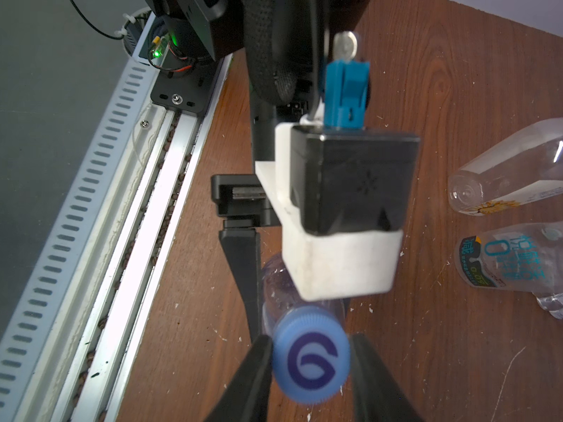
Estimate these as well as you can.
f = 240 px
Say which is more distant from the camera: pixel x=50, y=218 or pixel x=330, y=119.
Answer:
Pixel x=50, y=218
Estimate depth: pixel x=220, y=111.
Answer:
0.339 metres
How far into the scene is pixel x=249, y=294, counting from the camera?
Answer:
0.145 metres
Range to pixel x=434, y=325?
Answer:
0.293 metres
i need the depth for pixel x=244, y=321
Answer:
0.278 metres
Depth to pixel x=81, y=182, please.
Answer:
0.305 metres
